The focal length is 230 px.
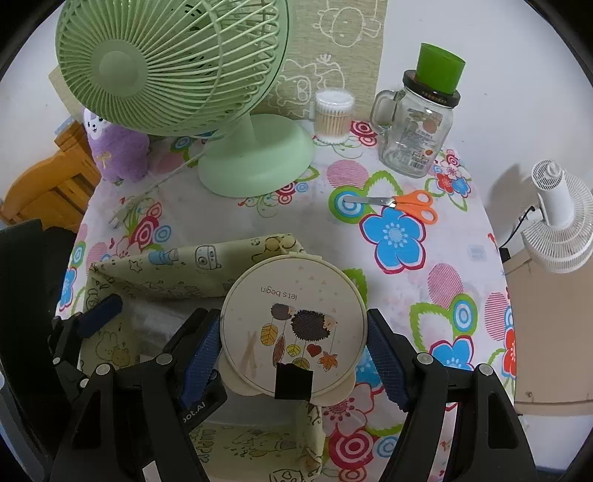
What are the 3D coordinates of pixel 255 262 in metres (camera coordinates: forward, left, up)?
(0.151, 0.026, -0.006)

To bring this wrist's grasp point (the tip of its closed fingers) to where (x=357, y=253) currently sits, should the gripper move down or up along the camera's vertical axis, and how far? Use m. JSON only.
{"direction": "up", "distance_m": 0.037}

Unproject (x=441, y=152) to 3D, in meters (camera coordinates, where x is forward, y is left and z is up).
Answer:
(0.311, -0.258, 0.178)

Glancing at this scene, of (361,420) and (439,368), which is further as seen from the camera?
(361,420)

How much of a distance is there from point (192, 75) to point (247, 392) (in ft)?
0.601

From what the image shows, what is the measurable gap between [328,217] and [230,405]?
23.0 cm

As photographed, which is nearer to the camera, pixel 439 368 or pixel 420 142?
pixel 439 368

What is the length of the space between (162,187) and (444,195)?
42.8 cm

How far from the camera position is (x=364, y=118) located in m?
0.340

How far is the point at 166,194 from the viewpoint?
11.70 inches

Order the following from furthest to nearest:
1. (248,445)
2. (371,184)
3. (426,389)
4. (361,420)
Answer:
1. (371,184)
2. (361,420)
3. (248,445)
4. (426,389)

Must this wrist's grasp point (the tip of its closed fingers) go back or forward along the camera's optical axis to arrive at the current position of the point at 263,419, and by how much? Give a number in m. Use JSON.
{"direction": "forward", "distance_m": 0.041}

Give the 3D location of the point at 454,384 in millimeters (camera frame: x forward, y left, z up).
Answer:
(58, -59, -48)

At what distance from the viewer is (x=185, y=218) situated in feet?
0.904

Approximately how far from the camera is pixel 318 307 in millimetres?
110

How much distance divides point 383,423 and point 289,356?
165 mm

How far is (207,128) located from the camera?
18.2 cm

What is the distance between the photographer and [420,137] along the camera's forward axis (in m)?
0.218

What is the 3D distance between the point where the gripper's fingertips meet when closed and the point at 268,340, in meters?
0.030

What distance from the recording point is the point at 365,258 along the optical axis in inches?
9.45

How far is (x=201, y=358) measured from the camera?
0.266ft

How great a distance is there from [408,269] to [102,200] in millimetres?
515

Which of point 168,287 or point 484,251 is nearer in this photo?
point 168,287

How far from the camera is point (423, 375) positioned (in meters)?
0.063

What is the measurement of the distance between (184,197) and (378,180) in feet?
0.888

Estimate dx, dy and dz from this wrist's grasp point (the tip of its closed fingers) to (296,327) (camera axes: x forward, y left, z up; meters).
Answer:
(-0.023, 0.000, 0.001)

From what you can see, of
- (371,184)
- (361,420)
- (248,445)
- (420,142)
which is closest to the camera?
(248,445)
